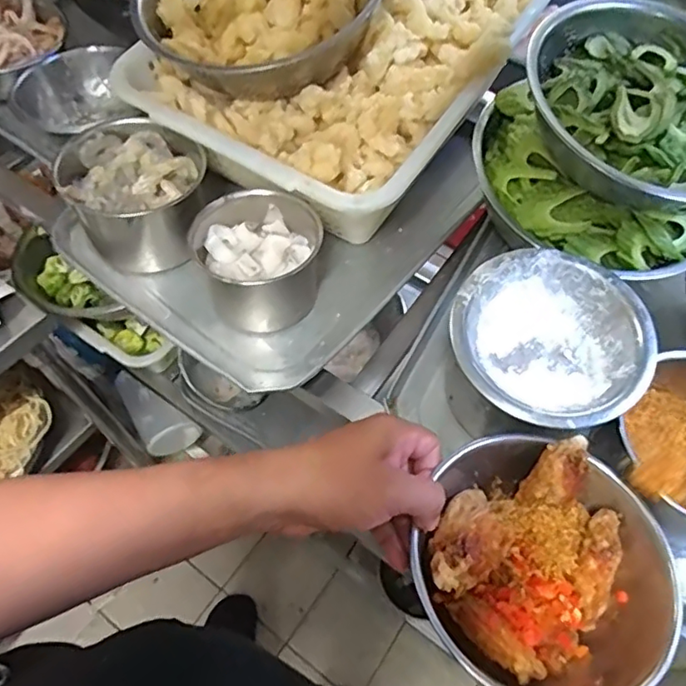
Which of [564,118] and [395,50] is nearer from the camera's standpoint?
[564,118]

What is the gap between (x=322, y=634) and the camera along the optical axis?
1.378 m

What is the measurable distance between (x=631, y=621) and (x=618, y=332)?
0.693ft

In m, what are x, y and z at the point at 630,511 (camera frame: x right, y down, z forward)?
(0.210, 0.123, 0.414)

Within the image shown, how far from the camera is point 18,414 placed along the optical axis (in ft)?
3.374

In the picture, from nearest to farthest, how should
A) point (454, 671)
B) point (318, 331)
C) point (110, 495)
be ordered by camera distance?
1. point (110, 495)
2. point (318, 331)
3. point (454, 671)

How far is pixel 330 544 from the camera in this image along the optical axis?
1.412 m

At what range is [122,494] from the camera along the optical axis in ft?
1.118

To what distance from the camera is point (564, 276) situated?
473 mm

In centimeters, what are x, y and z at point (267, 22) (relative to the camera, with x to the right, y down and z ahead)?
(-7.3, -31.3, 55.0)

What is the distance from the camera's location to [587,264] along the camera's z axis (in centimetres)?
46.6

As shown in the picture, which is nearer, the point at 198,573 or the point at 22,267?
the point at 22,267

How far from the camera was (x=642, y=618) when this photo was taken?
386 millimetres

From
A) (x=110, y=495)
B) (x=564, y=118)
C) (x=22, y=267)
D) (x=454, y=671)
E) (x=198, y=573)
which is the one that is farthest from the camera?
(x=198, y=573)

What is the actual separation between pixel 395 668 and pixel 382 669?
0.098 feet

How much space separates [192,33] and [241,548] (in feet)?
3.915

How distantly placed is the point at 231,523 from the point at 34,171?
631 mm

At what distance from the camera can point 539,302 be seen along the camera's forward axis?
0.484 m

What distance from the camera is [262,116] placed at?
0.574 m

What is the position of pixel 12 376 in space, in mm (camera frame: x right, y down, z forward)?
(-602, 61, 1056)

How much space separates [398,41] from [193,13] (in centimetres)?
21.7

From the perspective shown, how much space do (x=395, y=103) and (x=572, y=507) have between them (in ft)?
1.289

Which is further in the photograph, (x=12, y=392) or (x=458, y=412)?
(x=12, y=392)
